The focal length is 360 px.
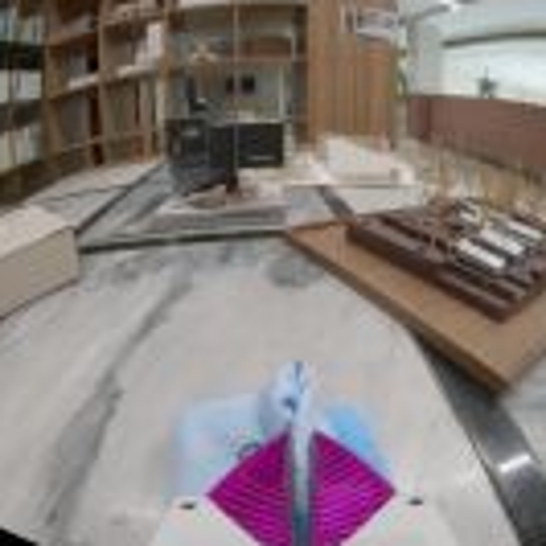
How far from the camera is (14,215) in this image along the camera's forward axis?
612 millimetres

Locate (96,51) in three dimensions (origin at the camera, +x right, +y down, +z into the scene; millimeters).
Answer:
(-1765, -2210, 2695)

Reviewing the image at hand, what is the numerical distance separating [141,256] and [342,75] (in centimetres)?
245.1

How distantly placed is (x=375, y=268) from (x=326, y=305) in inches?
4.56

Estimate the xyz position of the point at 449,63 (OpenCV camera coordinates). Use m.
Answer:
(3.711, -4.620, 6.082)

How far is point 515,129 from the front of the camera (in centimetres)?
406.5

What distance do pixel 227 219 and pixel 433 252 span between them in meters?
0.397

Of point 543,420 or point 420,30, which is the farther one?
point 420,30

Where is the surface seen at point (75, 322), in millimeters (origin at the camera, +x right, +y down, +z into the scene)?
(-252, 59, 406)

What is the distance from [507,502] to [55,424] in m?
0.369

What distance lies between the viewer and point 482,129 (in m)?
4.789

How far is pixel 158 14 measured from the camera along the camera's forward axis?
2123 millimetres

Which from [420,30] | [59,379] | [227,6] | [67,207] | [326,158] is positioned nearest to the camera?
[59,379]

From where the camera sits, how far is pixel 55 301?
45.5cm

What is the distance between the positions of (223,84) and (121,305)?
25.425 feet

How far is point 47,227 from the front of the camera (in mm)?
489

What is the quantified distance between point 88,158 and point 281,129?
3332 mm

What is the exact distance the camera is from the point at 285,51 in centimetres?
265.6

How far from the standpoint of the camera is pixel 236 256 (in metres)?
0.555

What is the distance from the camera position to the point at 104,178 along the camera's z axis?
4.450 feet

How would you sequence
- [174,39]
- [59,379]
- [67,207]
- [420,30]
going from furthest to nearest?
[420,30]
[174,39]
[67,207]
[59,379]

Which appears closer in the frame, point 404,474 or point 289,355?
point 404,474

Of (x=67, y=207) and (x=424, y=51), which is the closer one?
(x=67, y=207)
